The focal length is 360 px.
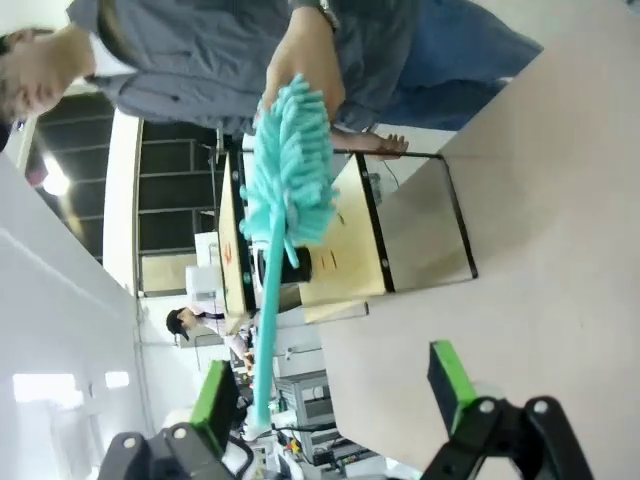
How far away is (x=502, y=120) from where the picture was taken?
1.541ft

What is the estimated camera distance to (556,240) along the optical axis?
0.41 meters

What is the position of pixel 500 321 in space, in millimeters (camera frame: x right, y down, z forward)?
(300, 113, 529)

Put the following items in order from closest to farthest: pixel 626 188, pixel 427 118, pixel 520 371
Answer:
pixel 626 188, pixel 520 371, pixel 427 118

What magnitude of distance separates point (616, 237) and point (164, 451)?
1.470 feet

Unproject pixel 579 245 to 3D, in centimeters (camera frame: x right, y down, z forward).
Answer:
(32.7, -0.7, 36.7)

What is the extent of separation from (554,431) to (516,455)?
1.4 centimetres

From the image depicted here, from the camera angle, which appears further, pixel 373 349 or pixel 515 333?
pixel 373 349

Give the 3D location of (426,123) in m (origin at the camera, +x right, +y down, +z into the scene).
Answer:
(0.284, -0.323, 0.854)

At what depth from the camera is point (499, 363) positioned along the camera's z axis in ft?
1.74

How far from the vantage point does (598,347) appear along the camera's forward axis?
336 millimetres

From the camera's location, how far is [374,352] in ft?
3.19

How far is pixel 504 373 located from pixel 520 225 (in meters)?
0.24

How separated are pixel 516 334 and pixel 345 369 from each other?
0.74 m

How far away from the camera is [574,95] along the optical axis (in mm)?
329

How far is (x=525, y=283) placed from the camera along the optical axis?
1.548ft

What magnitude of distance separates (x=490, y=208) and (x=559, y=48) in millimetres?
278

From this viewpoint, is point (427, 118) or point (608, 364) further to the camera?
point (427, 118)

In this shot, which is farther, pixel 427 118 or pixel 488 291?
pixel 427 118

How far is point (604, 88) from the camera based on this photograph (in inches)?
11.12

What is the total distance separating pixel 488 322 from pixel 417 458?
1.420ft

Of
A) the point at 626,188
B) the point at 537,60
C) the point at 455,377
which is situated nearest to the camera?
the point at 455,377

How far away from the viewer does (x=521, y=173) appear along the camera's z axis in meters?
0.46
